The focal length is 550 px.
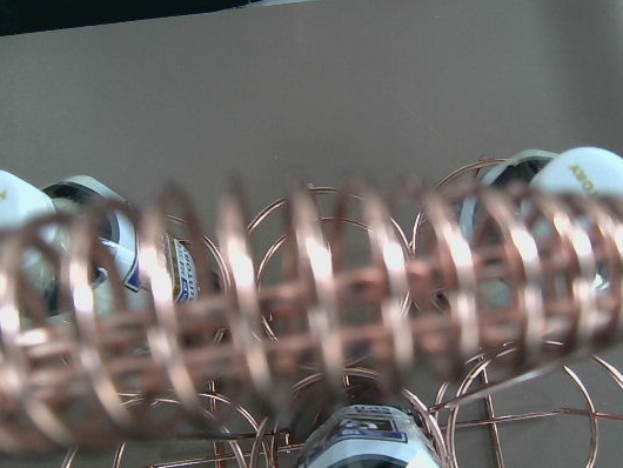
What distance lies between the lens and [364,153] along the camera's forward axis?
1.297 feet

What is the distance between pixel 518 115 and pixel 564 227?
10.99 inches

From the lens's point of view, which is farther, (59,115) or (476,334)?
(59,115)

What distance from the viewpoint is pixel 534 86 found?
0.396m

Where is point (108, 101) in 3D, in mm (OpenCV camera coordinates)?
(-154, -101, 425)

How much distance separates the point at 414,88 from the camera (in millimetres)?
404

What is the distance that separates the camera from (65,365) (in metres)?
0.131

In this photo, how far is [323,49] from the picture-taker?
419 millimetres

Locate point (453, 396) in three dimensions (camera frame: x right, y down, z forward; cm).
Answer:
(9.1, 10.5, 34.6)

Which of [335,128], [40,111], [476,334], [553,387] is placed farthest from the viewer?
[40,111]

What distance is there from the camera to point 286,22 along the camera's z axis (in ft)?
1.405

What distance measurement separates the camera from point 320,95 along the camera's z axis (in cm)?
41.0

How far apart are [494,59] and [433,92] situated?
5.3cm

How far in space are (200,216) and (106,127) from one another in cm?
10.4

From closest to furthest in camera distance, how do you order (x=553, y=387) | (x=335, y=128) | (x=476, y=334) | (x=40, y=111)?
(x=476, y=334), (x=553, y=387), (x=335, y=128), (x=40, y=111)

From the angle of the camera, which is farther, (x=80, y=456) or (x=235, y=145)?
(x=235, y=145)

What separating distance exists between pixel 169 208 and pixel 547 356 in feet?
0.987

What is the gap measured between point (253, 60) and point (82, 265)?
1.016ft

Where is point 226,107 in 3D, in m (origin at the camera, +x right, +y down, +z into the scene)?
(-0.064, -0.095, 0.415)

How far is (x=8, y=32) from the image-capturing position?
1.616ft

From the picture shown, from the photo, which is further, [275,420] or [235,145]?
[235,145]

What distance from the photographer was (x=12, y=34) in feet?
1.621

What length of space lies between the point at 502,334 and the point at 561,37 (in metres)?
0.349
